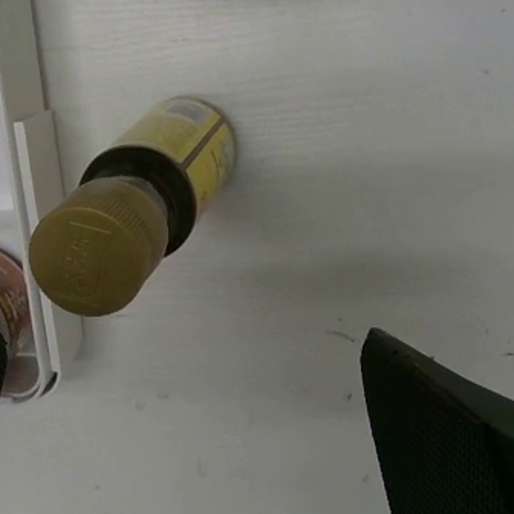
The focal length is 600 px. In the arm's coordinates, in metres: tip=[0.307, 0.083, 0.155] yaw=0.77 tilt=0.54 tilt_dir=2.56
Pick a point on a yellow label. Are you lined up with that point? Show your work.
Yellow label: at (184, 129)
Where the gripper would land: (234, 200)
Offset right in the image ~ -0.012 m
Offset up in the image ~ 0.041 m
Image right, in the arm's axes = (cos(yaw), sin(yaw)) = (cos(0.77), sin(0.77)) = (0.718, 0.696)
Image up, in the arm's axes = (-sin(yaw), cos(yaw)) = (-0.696, 0.718)
Move = offset right * image right + offset up * image up = -0.012 * (0.718, 0.696) + 0.041 * (-0.696, 0.718) = (-0.037, 0.021) m
Target = tip + move = (0.307, 0.083) + (-0.037, 0.021) = (0.270, 0.104) m
Distance to move = sqrt((-0.037)**2 + 0.021**2) = 0.043 m
Lined up (within 0.02 m)? 0.043 >= 0.02, so no
